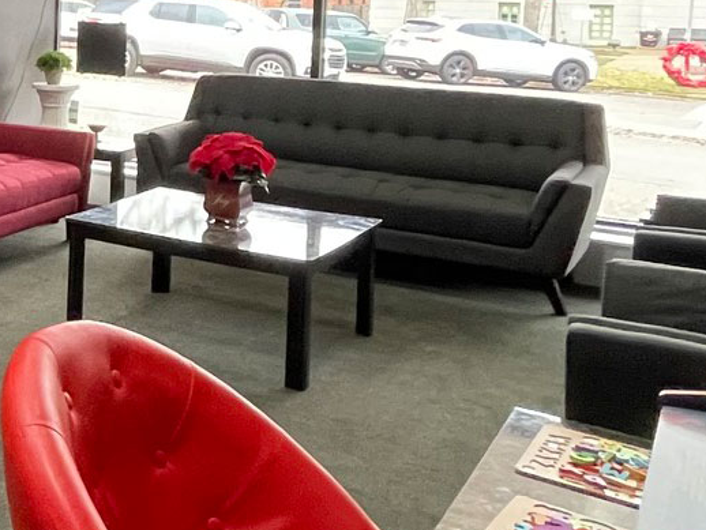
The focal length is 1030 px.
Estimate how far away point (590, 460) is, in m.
1.97
